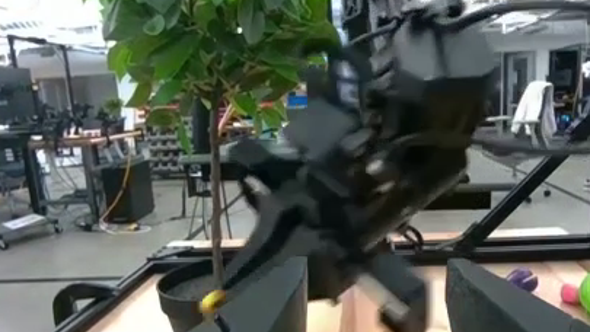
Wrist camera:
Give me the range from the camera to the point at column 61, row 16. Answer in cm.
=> 507.7 cm
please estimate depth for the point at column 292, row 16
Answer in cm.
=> 41.7 cm
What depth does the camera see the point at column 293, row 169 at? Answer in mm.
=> 311 mm
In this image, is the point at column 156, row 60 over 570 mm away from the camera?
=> No
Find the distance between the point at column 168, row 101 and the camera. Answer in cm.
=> 42.0 cm
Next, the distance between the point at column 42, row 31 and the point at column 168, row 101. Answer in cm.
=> 539.9 cm
